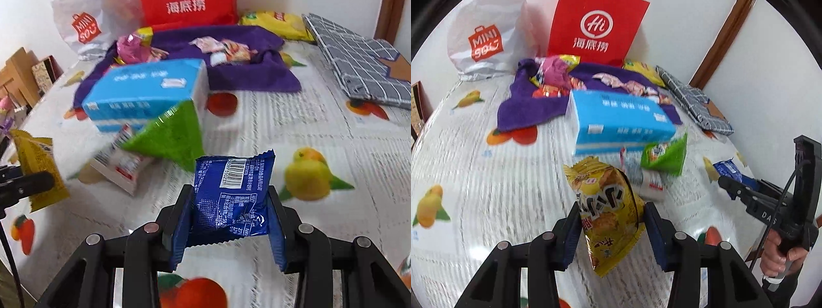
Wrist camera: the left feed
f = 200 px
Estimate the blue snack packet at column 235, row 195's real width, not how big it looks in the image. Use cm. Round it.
4
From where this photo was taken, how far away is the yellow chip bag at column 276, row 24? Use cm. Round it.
41
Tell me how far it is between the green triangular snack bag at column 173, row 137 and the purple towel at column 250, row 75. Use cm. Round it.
15
